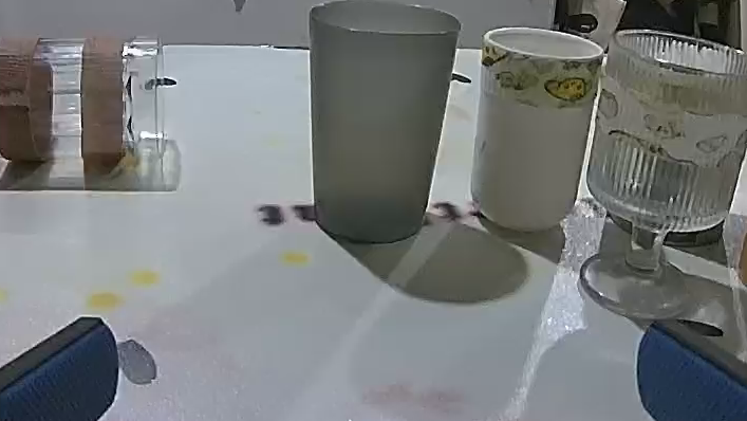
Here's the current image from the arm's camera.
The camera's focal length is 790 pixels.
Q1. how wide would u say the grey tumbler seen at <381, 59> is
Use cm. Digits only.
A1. 6.5

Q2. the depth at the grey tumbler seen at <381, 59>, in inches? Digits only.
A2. 14.4

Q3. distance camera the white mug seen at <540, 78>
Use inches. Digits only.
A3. 15.1

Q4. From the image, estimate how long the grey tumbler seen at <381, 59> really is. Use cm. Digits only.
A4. 12.7

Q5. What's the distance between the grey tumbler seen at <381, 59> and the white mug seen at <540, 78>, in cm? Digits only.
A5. 8.1

